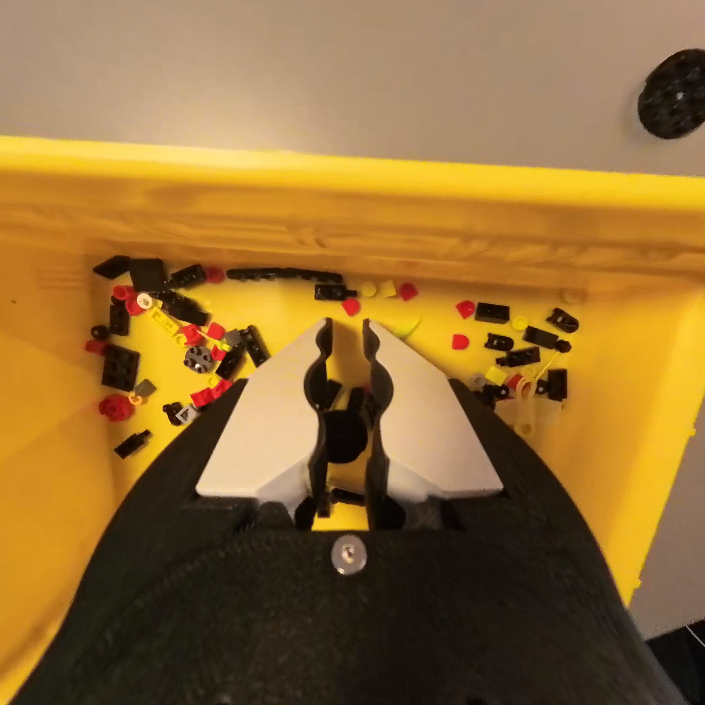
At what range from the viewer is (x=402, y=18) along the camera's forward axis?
131mm

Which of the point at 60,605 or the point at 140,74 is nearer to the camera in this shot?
the point at 140,74

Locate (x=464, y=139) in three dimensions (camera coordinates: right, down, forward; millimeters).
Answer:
(53, -101, 140)

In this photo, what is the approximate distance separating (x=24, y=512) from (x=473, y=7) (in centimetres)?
30.7

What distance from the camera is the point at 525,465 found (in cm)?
6.9

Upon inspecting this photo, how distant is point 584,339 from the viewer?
0.490 feet

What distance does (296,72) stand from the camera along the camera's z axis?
5.40 inches

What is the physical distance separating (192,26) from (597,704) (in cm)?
23.9

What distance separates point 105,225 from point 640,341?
199mm

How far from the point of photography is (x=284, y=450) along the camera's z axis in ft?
0.236

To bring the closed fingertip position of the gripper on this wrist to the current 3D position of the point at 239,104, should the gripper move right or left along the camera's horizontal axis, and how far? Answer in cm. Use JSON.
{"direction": "left", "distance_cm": 5.4}

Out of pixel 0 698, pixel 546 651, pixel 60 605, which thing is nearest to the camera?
pixel 546 651

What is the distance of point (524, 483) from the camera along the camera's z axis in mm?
66

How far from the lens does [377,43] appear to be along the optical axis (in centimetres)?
13.3

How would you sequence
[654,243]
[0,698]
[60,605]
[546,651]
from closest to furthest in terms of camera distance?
1. [546,651]
2. [654,243]
3. [0,698]
4. [60,605]

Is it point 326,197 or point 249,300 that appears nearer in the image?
point 326,197

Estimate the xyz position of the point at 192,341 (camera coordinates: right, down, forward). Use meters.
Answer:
(-0.085, -0.006, 0.157)

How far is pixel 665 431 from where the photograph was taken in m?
0.115

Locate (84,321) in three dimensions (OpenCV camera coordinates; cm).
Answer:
(-14.2, -1.7, 15.6)

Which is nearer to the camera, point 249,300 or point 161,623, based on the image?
point 161,623

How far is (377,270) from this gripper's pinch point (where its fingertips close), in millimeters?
30

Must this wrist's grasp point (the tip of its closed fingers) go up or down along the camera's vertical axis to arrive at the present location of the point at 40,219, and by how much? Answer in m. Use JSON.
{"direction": "up", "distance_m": 0.025}

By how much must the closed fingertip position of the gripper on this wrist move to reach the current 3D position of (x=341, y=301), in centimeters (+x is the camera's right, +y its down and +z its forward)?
(-0.6, -1.2, 0.2)

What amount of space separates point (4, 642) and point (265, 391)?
7.30 inches

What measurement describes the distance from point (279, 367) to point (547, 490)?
0.080 metres

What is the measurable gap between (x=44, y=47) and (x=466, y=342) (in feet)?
0.809

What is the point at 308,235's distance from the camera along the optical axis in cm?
8.6
